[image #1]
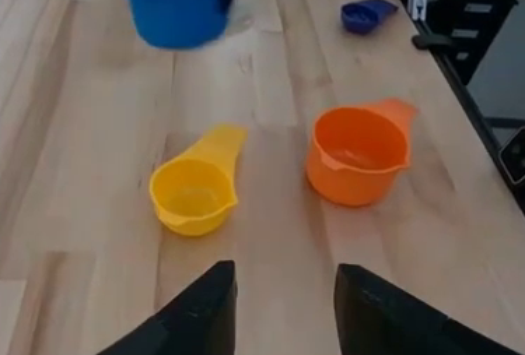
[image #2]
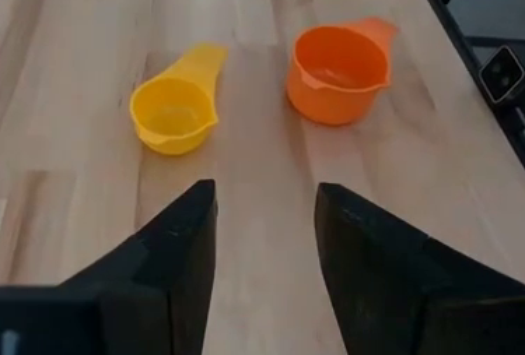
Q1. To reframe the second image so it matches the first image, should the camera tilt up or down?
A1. up

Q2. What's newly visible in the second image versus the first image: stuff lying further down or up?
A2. down

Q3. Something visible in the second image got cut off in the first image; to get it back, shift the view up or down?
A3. down

